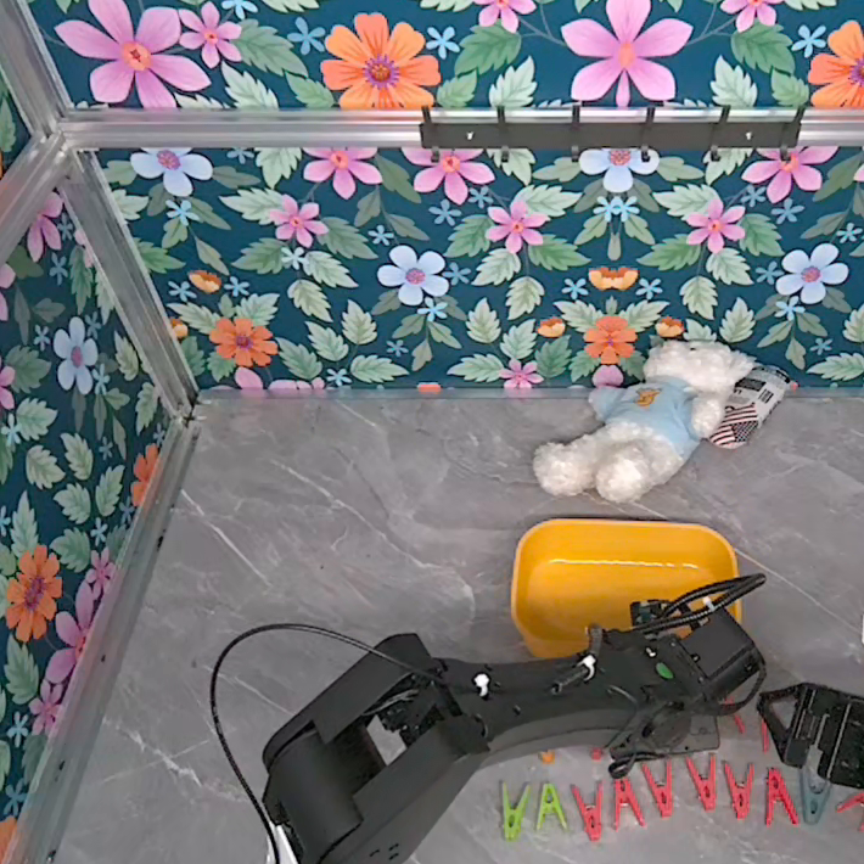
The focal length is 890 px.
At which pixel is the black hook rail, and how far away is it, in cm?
(499, 133), 93.7 cm
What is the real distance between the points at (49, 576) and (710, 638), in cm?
73.0
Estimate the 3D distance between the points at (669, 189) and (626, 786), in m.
0.657
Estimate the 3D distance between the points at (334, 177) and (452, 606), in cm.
50.6
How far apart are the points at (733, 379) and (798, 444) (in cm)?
13.3
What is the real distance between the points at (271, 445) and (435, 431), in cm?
21.6
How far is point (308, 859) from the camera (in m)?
0.500
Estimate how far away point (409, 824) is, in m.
0.487
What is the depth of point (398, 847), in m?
0.503
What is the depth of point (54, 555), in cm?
98.9
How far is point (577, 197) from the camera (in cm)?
103.8
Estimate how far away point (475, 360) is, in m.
1.224
